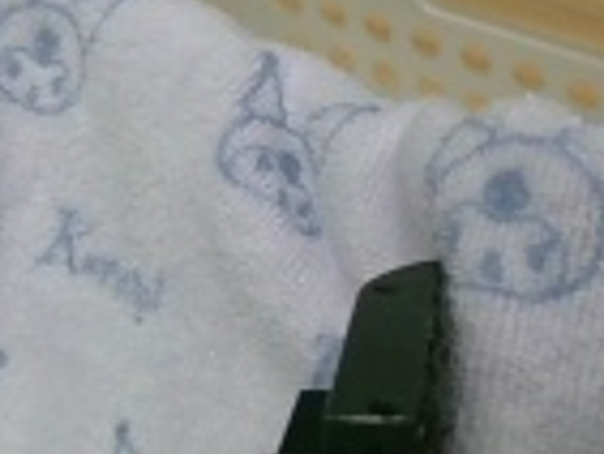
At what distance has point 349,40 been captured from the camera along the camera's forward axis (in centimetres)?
25.8

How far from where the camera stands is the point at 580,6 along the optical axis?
0.22 metres

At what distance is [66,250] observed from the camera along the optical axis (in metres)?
0.15

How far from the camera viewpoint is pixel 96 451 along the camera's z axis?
0.13 meters

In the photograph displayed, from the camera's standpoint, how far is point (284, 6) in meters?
0.27

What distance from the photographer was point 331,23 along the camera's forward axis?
0.843 ft
